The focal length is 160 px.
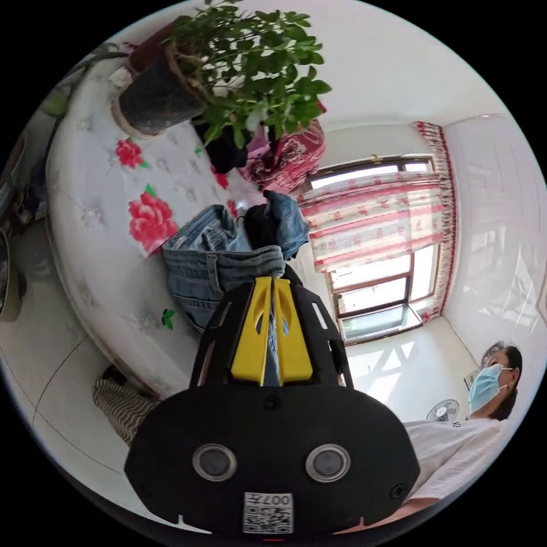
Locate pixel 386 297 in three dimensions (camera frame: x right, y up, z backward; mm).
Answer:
(2112, -366, -2617)

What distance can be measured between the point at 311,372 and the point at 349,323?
10.858 feet

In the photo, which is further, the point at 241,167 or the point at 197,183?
the point at 241,167

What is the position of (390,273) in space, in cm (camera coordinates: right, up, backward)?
(202.8, 8.3, -239.2)

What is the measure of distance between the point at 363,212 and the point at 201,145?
6.266 ft

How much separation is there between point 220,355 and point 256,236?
0.70m

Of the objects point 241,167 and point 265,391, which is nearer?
point 265,391

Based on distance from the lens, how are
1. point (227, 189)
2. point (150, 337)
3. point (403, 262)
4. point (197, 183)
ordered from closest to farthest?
point (150, 337) < point (197, 183) < point (227, 189) < point (403, 262)

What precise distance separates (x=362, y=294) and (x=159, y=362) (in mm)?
3061

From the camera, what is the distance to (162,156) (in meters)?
0.27

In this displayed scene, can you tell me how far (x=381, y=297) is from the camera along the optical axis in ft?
8.64

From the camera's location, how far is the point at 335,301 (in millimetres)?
2689

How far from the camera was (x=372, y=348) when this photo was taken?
97.94 inches

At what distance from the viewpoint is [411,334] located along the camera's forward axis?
2256 mm

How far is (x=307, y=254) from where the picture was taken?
6.973ft

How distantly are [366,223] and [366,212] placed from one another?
14.1cm

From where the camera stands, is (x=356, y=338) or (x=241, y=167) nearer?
(x=241, y=167)

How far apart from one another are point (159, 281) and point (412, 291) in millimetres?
3598

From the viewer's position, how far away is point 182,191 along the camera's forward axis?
0.35m

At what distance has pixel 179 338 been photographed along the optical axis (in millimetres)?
269

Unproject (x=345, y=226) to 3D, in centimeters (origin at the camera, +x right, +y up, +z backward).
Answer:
(88.9, 65.8, -185.6)

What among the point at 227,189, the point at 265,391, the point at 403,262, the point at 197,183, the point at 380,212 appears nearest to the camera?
the point at 265,391

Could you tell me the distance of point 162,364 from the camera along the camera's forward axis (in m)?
0.21
